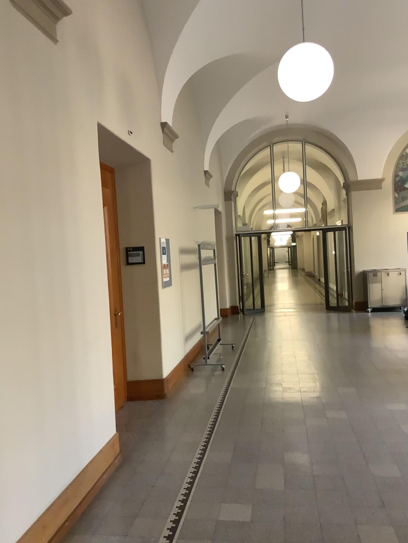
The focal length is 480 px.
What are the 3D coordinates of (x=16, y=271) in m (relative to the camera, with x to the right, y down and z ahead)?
(-0.97, 0.00, 2.46)

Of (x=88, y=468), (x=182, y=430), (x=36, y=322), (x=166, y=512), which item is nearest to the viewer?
(x=36, y=322)

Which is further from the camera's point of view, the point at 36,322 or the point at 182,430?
the point at 182,430

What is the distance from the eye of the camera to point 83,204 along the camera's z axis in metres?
3.37

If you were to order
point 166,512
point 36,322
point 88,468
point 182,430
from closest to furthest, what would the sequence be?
point 36,322 → point 166,512 → point 88,468 → point 182,430

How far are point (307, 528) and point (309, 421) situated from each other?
5.49ft

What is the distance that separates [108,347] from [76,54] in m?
2.20

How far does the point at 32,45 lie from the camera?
2738 mm

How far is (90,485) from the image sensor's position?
10.4 ft

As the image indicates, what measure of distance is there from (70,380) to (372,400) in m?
3.11

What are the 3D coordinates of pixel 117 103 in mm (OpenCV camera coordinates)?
(-780, -1515, 4290)

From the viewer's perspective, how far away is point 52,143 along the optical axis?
294 centimetres

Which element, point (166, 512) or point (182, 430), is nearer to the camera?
point (166, 512)

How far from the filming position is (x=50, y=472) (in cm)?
272

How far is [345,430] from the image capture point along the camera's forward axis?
4089mm

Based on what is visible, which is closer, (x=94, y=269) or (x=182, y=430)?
(x=94, y=269)

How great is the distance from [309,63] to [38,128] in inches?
96.9

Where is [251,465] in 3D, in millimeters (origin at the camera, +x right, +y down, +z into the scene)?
(352, 1435, 3526)

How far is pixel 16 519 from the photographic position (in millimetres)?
2392

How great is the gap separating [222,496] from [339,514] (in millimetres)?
728

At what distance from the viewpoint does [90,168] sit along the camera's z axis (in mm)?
3525

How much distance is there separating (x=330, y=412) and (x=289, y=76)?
3088mm

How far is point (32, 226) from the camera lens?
8.63 feet
